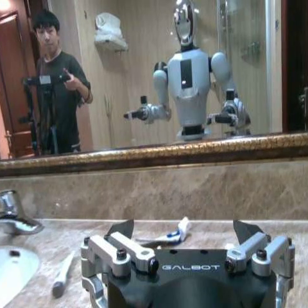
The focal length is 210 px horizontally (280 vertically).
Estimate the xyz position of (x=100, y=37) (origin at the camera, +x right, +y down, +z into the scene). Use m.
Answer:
(-0.623, -1.024, 2.517)

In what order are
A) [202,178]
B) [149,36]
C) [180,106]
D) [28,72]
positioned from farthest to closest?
[149,36] → [28,72] → [180,106] → [202,178]

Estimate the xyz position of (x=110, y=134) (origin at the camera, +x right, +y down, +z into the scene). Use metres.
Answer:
(-0.527, -0.178, 2.623)

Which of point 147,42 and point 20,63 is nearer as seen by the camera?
point 20,63

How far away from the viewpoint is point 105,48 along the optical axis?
105.09 inches

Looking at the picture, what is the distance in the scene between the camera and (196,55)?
131.3cm

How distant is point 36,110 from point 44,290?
143.7 centimetres

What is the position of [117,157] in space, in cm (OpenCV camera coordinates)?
(-11.2, 0.7, 66.2)

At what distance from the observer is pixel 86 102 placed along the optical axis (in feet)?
5.68

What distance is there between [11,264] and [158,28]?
8.724 feet

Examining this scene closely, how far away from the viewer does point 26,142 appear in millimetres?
2403

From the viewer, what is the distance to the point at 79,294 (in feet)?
1.45

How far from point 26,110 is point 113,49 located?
114.1 centimetres

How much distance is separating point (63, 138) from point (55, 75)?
0.37 m

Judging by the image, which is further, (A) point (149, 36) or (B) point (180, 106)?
(A) point (149, 36)

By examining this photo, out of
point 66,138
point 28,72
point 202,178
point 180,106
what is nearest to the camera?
point 202,178

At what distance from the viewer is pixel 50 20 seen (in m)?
1.73

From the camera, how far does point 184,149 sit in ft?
1.90

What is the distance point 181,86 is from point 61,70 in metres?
1.02

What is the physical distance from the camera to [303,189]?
48.8cm

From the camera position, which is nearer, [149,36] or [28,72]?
[28,72]

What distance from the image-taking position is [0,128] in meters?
2.42

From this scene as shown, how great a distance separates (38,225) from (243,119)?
39.04 inches
